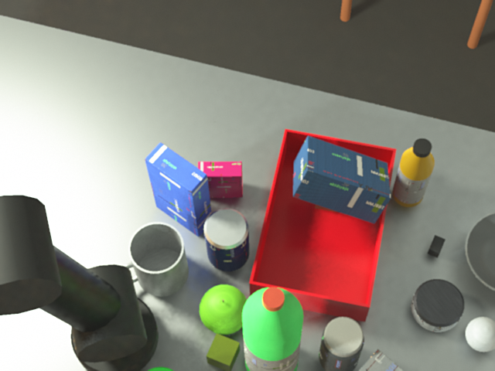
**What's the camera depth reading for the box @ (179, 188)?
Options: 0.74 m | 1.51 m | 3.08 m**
1.51 m

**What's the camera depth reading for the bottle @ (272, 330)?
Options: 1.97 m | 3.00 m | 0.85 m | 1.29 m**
1.29 m

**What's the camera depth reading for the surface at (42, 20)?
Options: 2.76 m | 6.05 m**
2.76 m

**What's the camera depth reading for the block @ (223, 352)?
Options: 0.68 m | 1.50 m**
1.50 m

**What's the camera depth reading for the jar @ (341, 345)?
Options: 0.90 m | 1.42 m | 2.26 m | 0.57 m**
1.42 m

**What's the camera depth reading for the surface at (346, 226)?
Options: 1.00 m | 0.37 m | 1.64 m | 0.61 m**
1.64 m

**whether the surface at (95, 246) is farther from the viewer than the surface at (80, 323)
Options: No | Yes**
Yes

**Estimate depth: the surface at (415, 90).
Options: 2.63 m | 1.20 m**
2.63 m

